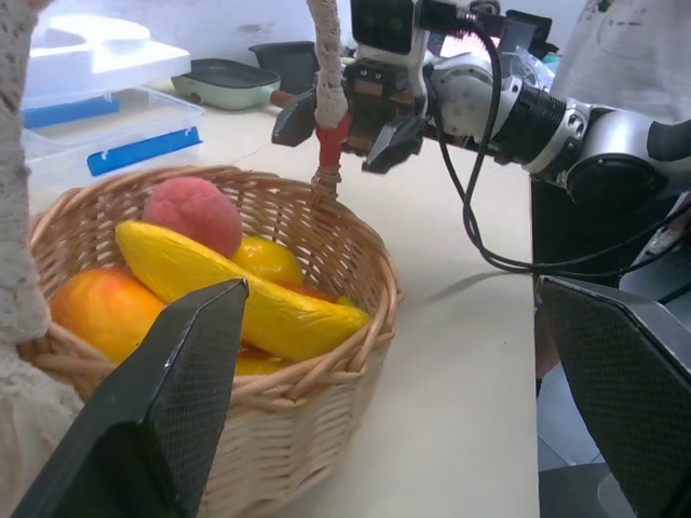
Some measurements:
**Question:** Does the surface at x=680, y=41 appear closer to the camera than the surface at x=633, y=383 in this picture?
**Answer:** no

**Question:** Distance of the surface at x=284, y=326 relative to the surface at x=55, y=273?
**Answer:** 129 mm

**Question:** The surface at x=96, y=198 is how far from the surface at x=633, y=383?
**Answer:** 270 mm

**Question:** Quick one: the surface at x=593, y=363 nearer the lens than the surface at x=450, y=93?
**Answer:** yes

